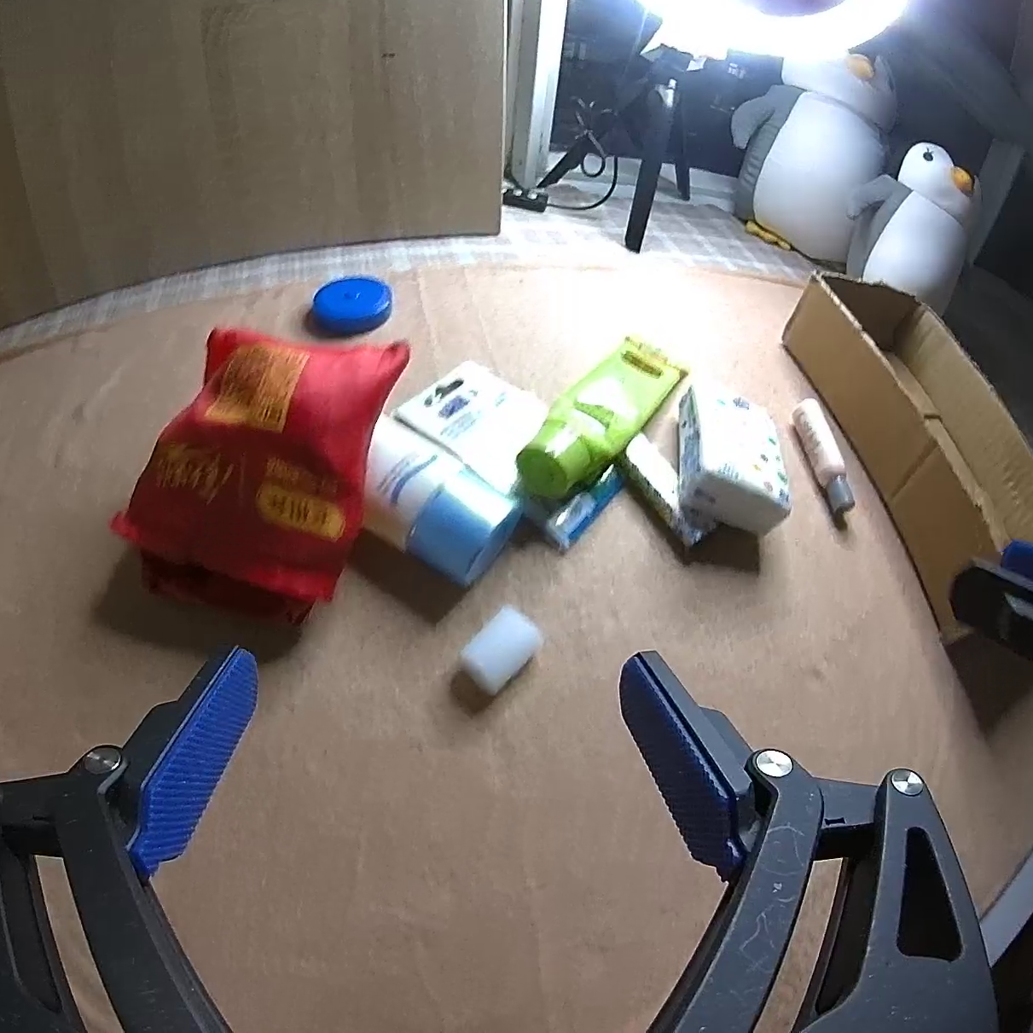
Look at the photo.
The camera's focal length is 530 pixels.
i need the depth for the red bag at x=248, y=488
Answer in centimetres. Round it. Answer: approx. 18 centimetres
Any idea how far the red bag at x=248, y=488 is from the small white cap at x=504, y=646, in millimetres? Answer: approx. 111 millimetres
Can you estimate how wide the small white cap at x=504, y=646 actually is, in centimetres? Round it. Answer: approx. 2 centimetres
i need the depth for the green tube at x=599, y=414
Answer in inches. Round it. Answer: approx. 9 inches
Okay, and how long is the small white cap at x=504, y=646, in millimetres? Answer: approx. 32 millimetres
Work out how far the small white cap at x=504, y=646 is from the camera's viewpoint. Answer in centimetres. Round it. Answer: approx. 19 centimetres
